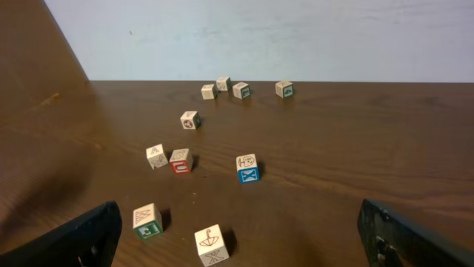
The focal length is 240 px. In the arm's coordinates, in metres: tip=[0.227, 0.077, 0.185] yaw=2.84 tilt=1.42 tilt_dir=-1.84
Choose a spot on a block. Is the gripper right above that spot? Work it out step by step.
Block: at (212, 252)
Where the gripper would land: below the image
Gap right in the image ≈ -0.061 m
Gap up in the image ≈ 0.089 m
Image right, in the arm's axes = (cos(yaw), sin(yaw)) = (cos(2.84), sin(2.84)) = (-0.955, 0.297)
Image up, in the arm's axes = (-sin(yaw), cos(yaw)) = (-0.297, -0.955)
Move = gap right × image right + gap up × image up = -0.061 × (-0.955, 0.297) + 0.089 × (-0.297, -0.955) = (0.032, -0.103) m
New position = tip + move = (0.227, 0.077) + (0.032, -0.103) = (0.259, -0.026) m
Length of the move = √(0.032² + (-0.103)²) = 0.108 m
Lined up (within 0.02 m)? 0.108 ≥ 0.02, so no
